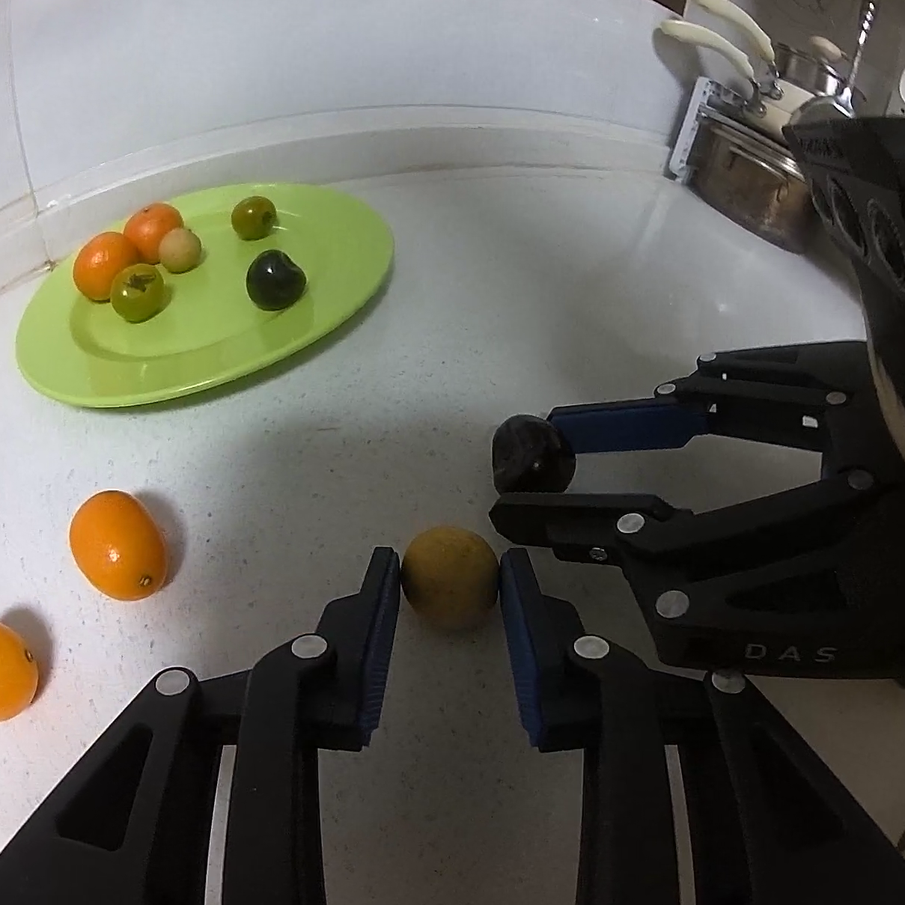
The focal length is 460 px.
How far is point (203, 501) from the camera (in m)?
0.142
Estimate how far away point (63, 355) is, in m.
0.157
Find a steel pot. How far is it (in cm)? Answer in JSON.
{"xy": [743, 174], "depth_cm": 40.2}
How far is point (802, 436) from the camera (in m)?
0.111
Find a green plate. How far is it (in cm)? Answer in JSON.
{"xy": [78, 353], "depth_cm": 16.2}
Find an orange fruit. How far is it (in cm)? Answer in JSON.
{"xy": [119, 549], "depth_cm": 10.2}
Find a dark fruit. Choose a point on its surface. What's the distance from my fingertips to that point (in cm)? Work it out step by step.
Where the fingertips would meet: pixel (448, 564), depth ≈ 13.1 cm
Dark fruit: pixel (531, 451), depth ≈ 14.2 cm
Ahead = object depth − fingertip depth = 14.2 − 13.1 = 1.1 cm
Right of the fingertips ≈ 2.6 cm
Down from the fingertips ≈ -3.3 cm
Total distance = √(ahead² + right² + down²) = √(1.1² + 2.6² + (-3.3)²) = 4.3 cm
